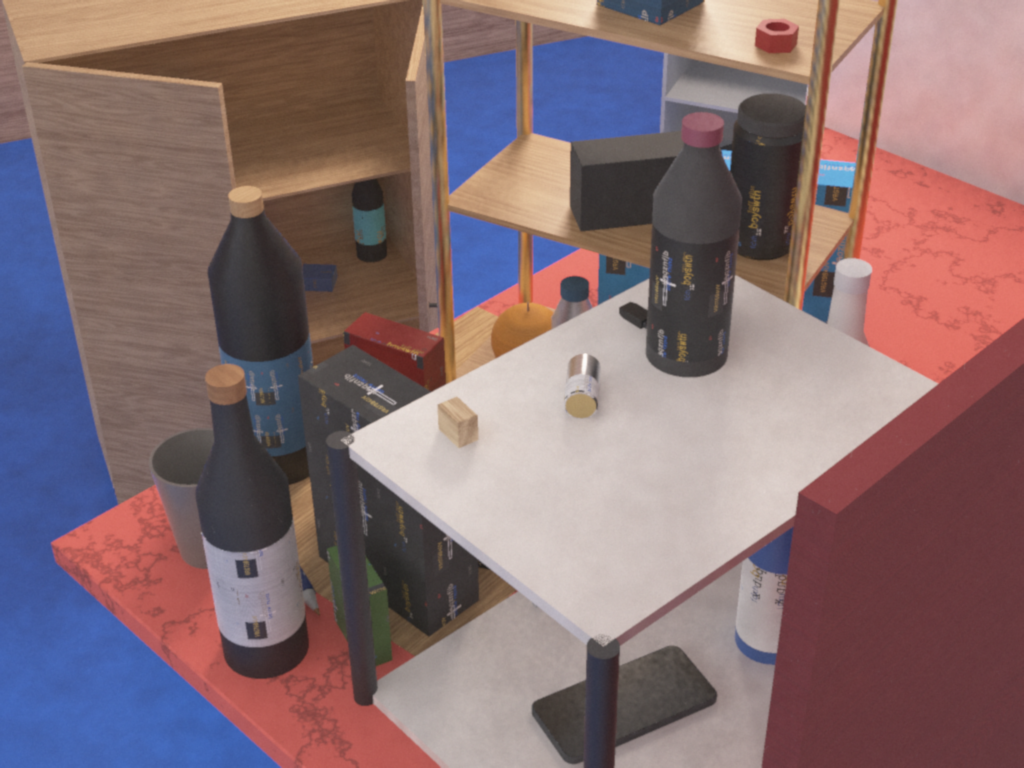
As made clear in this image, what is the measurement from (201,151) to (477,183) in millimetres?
844

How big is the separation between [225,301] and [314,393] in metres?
0.157

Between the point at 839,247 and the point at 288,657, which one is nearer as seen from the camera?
the point at 288,657

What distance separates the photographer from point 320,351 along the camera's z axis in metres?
3.151

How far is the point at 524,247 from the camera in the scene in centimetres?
173.4

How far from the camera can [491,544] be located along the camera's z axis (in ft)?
3.448

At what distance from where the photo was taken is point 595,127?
4.091m

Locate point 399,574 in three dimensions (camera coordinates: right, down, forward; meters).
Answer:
(-0.100, 0.169, 1.355)

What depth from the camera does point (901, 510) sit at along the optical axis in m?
0.698

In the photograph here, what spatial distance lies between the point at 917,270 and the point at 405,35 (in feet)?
3.674

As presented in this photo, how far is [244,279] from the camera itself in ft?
4.577

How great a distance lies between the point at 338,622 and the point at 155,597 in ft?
0.586

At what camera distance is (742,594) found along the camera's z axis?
1305 mm

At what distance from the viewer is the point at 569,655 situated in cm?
133.6

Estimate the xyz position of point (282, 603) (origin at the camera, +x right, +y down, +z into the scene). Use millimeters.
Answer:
(-194, 185, 1291)

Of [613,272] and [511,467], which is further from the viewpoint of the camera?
[613,272]

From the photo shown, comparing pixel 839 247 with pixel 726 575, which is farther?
pixel 839 247
